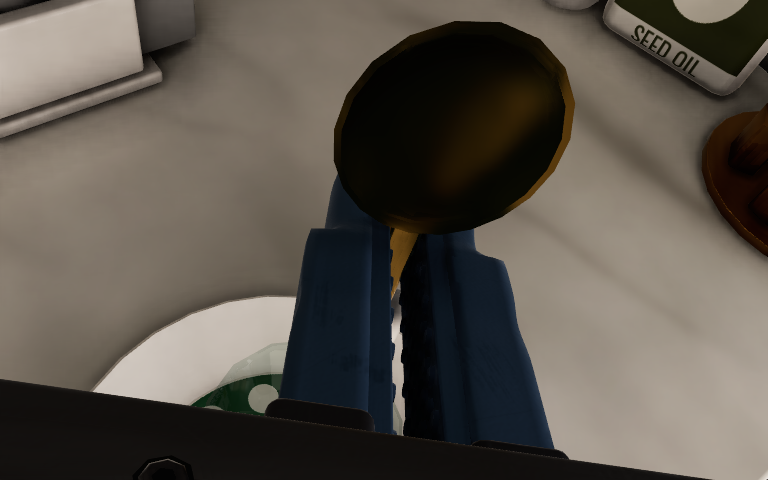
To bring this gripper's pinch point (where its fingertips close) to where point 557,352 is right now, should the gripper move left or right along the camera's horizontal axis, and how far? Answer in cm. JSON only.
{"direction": "right", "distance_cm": 10.0}

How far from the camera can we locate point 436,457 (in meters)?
0.065

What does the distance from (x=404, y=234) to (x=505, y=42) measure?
1.99 inches

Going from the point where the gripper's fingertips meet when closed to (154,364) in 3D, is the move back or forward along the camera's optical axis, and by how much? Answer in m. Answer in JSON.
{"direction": "forward", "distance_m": 0.191}

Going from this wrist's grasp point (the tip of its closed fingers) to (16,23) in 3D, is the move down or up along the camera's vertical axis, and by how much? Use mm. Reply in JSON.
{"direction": "up", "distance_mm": 111}

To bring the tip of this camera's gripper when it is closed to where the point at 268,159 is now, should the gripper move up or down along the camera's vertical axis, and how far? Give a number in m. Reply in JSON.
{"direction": "up", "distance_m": 0.045}

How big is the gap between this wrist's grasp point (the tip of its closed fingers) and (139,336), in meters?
0.268

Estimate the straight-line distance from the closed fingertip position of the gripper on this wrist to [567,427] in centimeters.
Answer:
28.3

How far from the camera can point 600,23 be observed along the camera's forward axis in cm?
59.6

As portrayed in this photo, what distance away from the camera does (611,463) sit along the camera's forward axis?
0.386m

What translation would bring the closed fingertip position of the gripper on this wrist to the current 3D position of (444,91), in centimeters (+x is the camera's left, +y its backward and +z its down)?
(-0.6, 5.5, -1.4)

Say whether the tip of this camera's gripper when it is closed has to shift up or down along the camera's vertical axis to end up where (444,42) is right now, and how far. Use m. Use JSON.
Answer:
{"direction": "up", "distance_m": 0.017}

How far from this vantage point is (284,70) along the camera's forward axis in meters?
0.502

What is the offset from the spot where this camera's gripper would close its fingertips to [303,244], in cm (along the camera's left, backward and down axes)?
(5.1, -27.5, 0.9)

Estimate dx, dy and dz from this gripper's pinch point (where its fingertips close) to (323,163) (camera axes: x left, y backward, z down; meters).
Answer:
(0.042, -0.311, -0.044)

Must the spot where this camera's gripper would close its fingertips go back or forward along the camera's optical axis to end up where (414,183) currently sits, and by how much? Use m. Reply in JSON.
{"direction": "back", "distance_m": 0.038}

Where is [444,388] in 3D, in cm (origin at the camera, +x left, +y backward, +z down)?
(-0.8, -9.3, 1.9)

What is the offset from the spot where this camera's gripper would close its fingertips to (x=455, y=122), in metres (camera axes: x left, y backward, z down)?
(-0.008, 0.049, -0.011)

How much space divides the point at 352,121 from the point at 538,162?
0.028 metres

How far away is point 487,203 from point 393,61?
0.035 metres
